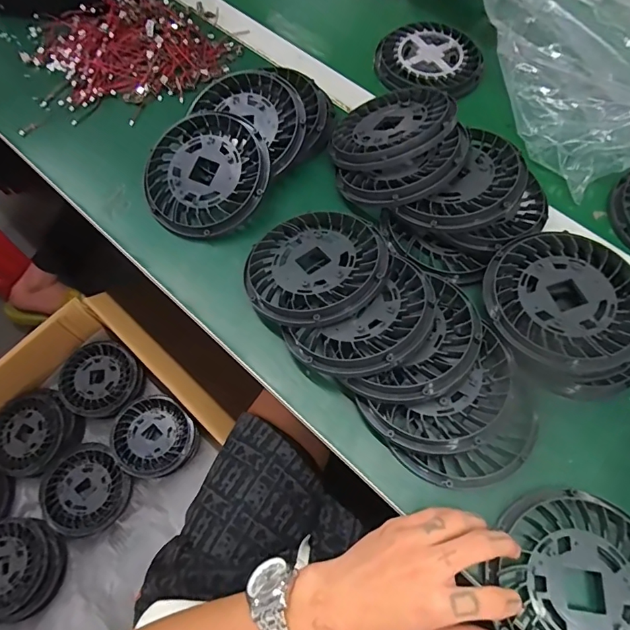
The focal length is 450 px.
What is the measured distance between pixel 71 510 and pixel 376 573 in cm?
62.0

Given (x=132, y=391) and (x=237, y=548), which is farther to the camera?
(x=132, y=391)

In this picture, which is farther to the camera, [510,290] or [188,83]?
[188,83]

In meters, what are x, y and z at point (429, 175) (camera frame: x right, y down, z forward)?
(0.107, -0.130, 0.416)

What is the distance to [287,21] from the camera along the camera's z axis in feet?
5.138

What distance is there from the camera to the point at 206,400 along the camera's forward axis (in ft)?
3.686

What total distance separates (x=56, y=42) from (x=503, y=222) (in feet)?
1.996

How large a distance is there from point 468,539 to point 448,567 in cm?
2.3

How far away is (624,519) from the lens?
1.092 feet

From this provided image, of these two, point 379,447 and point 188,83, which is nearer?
point 379,447

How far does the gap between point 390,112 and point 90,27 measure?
1.369 ft

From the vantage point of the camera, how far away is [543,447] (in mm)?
365

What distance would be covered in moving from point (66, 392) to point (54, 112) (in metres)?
0.491

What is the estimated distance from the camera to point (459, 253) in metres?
0.439

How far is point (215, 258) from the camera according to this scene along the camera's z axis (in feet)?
1.476

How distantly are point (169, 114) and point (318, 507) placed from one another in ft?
1.662

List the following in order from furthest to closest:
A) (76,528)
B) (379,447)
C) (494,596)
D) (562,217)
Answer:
(76,528), (562,217), (379,447), (494,596)

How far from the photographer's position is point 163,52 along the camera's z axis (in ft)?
1.863

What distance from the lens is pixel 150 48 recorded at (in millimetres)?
568

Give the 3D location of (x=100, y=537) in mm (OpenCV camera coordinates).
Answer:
(-370, 384, 769)

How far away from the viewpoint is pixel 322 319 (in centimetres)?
37.7

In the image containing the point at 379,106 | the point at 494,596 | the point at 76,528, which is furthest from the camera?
the point at 76,528

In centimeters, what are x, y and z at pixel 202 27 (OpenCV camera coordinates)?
(-15.3, -39.1, 60.6)
